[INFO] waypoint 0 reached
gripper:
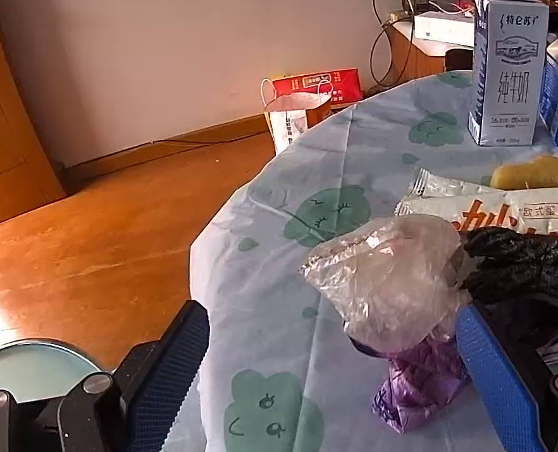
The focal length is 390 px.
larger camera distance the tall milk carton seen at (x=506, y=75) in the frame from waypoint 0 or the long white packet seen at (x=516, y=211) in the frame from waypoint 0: tall milk carton
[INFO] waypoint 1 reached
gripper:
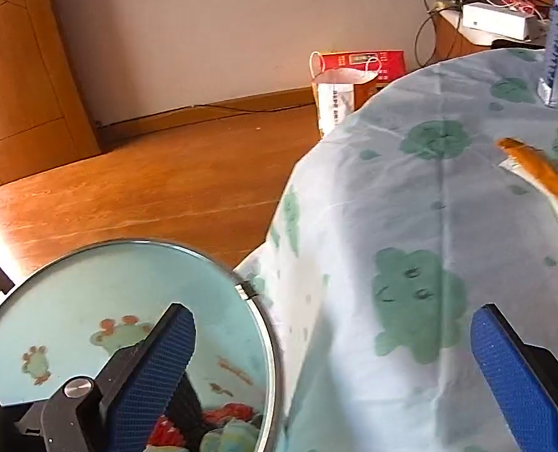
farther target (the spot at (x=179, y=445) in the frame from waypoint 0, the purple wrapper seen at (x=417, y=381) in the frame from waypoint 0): spot at (x=179, y=445) in the frame from waypoint 0
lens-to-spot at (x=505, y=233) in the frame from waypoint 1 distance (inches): 7.6
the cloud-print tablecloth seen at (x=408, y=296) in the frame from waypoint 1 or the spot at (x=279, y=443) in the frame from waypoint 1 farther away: cloud-print tablecloth seen at (x=408, y=296) in the frame from waypoint 1
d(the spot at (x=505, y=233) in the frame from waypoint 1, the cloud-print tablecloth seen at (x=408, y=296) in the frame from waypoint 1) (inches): 2.9
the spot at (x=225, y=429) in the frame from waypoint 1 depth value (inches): 10.2
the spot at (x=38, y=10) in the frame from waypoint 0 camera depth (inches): 47.1
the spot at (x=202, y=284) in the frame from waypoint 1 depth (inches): 9.7
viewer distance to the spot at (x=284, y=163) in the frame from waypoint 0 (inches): 12.4
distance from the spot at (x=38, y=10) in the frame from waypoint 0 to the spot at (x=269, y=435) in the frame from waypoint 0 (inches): 68.3
